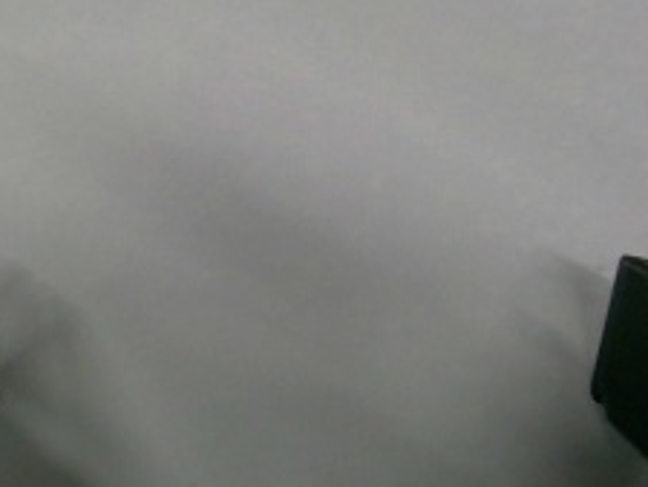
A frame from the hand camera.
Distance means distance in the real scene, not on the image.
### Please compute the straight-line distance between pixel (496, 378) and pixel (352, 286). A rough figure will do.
0.03 meters

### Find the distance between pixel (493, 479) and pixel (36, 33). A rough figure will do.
0.12 meters

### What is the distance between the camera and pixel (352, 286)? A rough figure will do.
0.11 meters

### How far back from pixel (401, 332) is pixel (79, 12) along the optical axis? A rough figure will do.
0.02 meters

